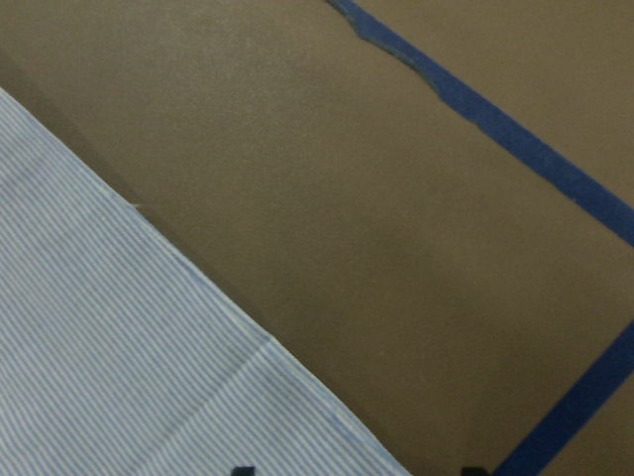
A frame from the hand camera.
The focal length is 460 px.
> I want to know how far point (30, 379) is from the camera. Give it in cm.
Its depth is about 18.0 cm.
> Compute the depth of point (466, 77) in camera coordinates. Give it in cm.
Roughly 16.7 cm from the viewpoint.
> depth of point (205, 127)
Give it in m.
Roughly 0.184 m from the viewpoint.
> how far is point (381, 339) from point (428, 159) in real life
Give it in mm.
Straight line: 66 mm.
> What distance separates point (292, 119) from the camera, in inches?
Roughly 7.0 in from the viewpoint.
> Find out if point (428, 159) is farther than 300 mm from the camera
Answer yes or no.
No
